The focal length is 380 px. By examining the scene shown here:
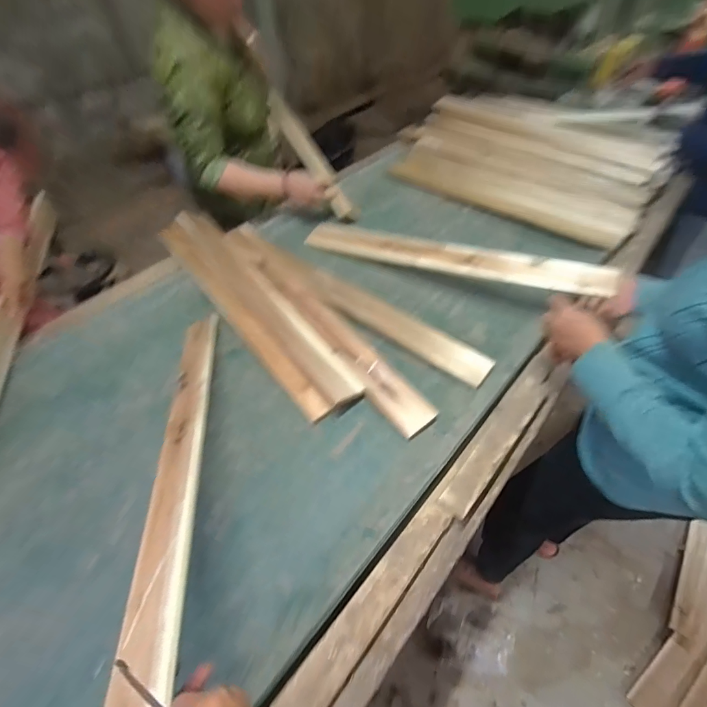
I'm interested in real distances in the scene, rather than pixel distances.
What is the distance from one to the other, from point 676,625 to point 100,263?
9.271ft

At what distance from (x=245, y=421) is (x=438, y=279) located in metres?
0.559

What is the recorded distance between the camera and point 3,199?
2.607ft

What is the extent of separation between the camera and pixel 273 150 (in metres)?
1.229

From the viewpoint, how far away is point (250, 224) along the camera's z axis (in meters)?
1.086

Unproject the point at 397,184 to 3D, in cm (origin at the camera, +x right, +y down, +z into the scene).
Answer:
(14.3, -54.3, 122.9)

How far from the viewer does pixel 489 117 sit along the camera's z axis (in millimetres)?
1421

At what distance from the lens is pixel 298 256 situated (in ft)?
3.176

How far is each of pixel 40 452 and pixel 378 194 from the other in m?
1.056

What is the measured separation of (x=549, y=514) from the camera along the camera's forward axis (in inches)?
33.26

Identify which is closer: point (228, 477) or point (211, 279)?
point (228, 477)

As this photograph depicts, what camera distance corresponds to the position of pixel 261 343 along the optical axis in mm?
816

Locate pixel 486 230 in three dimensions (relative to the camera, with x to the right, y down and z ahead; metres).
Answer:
(0.387, -0.357, 1.112)

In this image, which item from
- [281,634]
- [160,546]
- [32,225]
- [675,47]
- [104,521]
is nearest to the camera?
[160,546]

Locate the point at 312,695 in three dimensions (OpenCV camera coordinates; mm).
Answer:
(-49, 411, 460)

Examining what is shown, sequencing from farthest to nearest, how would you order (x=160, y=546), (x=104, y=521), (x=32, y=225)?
(x=32, y=225) → (x=104, y=521) → (x=160, y=546)

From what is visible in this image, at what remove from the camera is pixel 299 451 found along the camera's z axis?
2.223 ft

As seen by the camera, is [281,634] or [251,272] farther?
[251,272]

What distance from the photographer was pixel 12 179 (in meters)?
0.821

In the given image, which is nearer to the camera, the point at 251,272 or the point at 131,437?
the point at 131,437

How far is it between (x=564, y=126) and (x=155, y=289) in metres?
1.453

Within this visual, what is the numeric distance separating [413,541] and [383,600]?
88mm

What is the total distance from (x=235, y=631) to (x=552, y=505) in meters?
0.667
